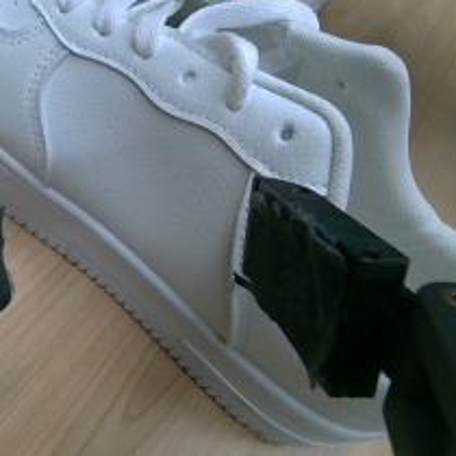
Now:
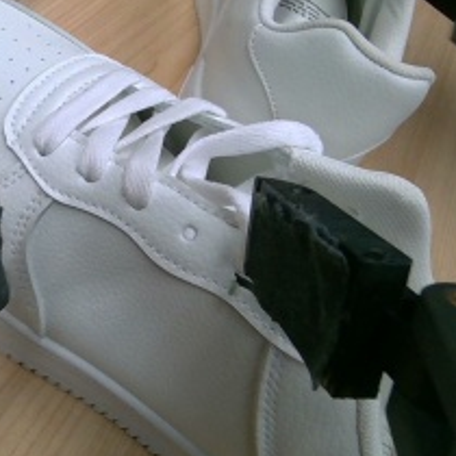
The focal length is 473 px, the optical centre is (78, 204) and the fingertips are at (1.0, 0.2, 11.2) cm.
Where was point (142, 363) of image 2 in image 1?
[136, 209]
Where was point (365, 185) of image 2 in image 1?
[354, 55]
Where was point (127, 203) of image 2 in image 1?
[135, 53]
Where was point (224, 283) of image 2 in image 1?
[216, 118]
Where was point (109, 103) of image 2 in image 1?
out of view
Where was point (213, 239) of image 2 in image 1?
[210, 82]
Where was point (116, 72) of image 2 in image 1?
out of view
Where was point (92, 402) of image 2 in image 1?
[88, 267]
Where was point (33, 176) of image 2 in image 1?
[53, 30]
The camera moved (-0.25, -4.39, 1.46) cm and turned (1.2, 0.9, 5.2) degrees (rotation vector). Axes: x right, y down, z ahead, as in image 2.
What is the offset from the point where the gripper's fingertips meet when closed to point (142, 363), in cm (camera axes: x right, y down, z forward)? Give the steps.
Same point in image 1: (136, 209)
Lens distortion: small
Without the rotation = (136, 209) rotated by (-1.2, -0.9, -5.2) degrees = (129, 214)
Disparity in y = 214 - 363 = -149 px
Pixels from centre = 214 - 204 = 10 px
Depth = (focal length * move down - pixels from centre * move ahead) / disparity = (473 * (-4.39) - 10 * 1.46) / (-149) = (-2076.47 - 14.6) / (-149) = -2091.07 / (-149) = 14.0 cm
Right of the camera = (x - centre x) * depth / focal length = (142 - 78) * 14.0 / 473 = 1.9 cm
Down from the camera = (y - centre y) * depth / focal length = (363 - 204) * 14.0 / 473 = 4.7 cm
From the fingertips = (right, down, depth) - fingertips = (1.9, 4.7, 14.0) - (1.0, 0.2, 11.2) = (0.9, 4.5, 2.8) cm
If I closed now, would that point be between the fingertips? no
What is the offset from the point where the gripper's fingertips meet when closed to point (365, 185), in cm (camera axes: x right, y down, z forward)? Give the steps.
Same point in image 1: (354, 55)
Lens distortion: small
Without the rotation = (354, 55) rotated by (-1.2, -0.9, -5.2) degrees = (328, 43)
Disparity in y = 43 - 185 = -142 px
Pixels from centre = 43 - 204 = -161 px
Depth = (focal length * move down - pixels from centre * move ahead) / disparity = (473 * (-4.39) - (-161) * 1.46) / (-142) = (-2076.47 - (-235.06)) / (-142) = -1841.41 / (-142) = 13.0 cm
Right of the camera = (x - centre x) * depth / focal length = (365 - 78) * 13.0 / 473 = 7.9 cm
Down from the camera = (y - centre y) * depth / focal length = (185 - 204) * 13.0 / 473 = -0.5 cm
From the fingertips = (right, down, depth) - fingertips = (7.9, -0.5, 13.0) - (1.0, 0.2, 11.2) = (6.9, -0.7, 1.8) cm
If I closed now, would that point be between the fingertips? no
